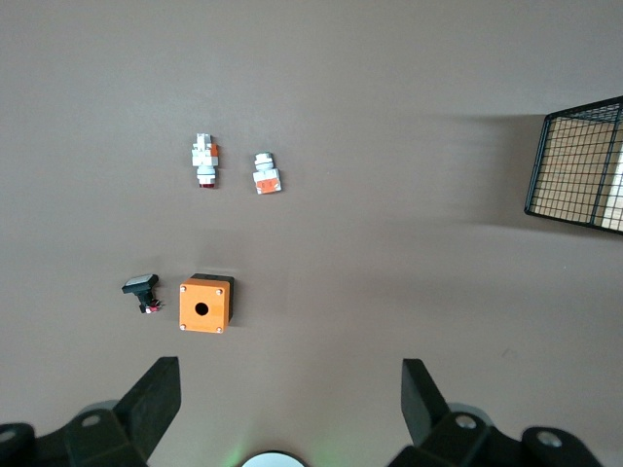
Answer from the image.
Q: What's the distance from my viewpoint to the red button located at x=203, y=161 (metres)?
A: 0.579 m.
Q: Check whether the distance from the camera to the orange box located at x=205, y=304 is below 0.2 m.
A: No.
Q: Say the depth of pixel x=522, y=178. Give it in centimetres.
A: Its depth is about 60.3 cm.
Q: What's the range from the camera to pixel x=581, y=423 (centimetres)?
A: That's 67.7 cm.
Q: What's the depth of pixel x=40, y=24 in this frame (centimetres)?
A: Around 58.6 cm.
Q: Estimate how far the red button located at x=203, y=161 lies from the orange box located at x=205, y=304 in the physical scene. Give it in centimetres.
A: It comes to 22.4 cm.
